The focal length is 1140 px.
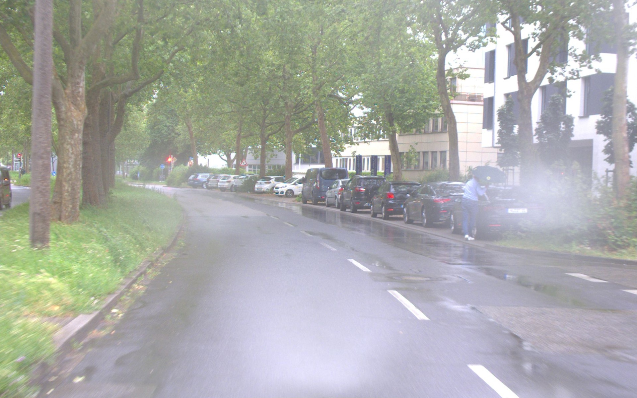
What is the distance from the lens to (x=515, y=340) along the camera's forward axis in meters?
10.9

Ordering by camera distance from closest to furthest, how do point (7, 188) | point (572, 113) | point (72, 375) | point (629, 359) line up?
point (72, 375) < point (629, 359) < point (7, 188) < point (572, 113)

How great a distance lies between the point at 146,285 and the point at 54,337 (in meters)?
6.38

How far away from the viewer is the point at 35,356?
8.27 meters

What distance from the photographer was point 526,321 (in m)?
12.4

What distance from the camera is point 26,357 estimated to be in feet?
26.1

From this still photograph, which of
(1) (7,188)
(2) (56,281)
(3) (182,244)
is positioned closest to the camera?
(2) (56,281)

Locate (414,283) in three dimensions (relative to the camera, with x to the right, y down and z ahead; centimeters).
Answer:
(142, 127, 1640)

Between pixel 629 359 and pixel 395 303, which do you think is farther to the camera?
pixel 395 303

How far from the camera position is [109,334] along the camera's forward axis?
10967 mm

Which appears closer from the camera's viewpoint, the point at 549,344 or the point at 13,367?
the point at 13,367

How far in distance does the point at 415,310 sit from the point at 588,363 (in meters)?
3.45

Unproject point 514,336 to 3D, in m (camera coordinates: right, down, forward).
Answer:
(1.98, 1.40, 11.35)

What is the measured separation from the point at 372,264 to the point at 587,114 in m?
42.2

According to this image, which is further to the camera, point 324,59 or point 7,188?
point 324,59

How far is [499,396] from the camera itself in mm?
8045

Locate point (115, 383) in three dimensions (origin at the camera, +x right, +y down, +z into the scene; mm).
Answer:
(-1494, 1391, 8453)

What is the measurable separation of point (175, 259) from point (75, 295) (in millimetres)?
8285

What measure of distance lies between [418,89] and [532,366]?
46852 mm

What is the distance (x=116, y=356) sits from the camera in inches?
382

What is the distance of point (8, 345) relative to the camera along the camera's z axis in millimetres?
7894

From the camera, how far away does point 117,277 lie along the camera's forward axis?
1377cm

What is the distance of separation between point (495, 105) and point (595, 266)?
55978 millimetres
